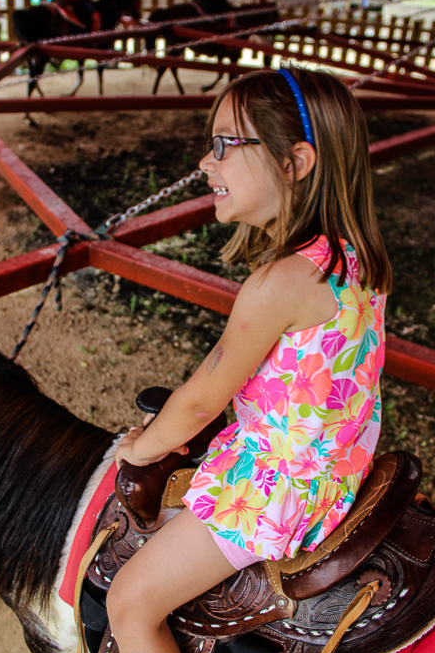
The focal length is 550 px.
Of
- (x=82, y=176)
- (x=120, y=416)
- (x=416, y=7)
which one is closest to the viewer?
(x=120, y=416)

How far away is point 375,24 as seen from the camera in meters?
10.3

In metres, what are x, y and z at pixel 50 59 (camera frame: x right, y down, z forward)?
(-2.15, -3.42, 7.00)

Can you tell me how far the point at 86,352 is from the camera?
3.05 meters

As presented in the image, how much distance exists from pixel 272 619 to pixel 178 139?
5.58 meters

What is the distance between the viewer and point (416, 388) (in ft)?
10.1

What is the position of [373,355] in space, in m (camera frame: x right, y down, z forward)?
(0.28, 0.05, 1.02)

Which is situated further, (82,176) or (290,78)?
(82,176)

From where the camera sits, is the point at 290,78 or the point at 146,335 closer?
the point at 290,78

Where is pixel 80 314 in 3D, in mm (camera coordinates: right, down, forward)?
(-832, -70, 3322)

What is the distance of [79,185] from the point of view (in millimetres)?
4651

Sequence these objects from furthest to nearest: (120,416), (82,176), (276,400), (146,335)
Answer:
(82,176) → (146,335) → (120,416) → (276,400)

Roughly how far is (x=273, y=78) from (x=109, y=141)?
16.6ft

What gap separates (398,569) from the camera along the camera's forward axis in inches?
40.5

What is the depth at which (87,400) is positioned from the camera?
2.75m

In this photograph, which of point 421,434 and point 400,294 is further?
point 400,294

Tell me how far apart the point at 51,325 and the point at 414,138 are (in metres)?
2.31

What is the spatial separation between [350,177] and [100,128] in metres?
5.55

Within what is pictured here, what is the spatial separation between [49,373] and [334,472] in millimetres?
2145

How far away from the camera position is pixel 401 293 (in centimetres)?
381

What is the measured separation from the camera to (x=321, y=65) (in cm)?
734

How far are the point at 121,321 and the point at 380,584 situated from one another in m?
2.50

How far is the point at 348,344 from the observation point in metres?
0.96
